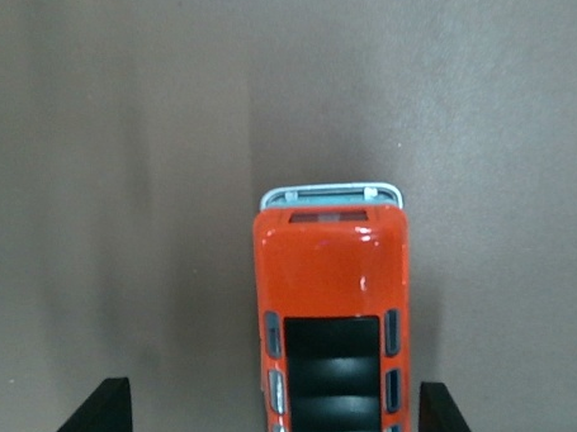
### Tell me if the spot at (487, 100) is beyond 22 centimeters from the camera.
Nope.

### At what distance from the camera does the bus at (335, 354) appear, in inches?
It's about 5.6 inches away.

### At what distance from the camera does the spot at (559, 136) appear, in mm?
Around 178 millimeters.

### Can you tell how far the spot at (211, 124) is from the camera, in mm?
That's 190 millimeters.

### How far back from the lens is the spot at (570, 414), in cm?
Close to 19.5 centimeters.

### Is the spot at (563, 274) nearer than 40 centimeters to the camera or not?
Yep.

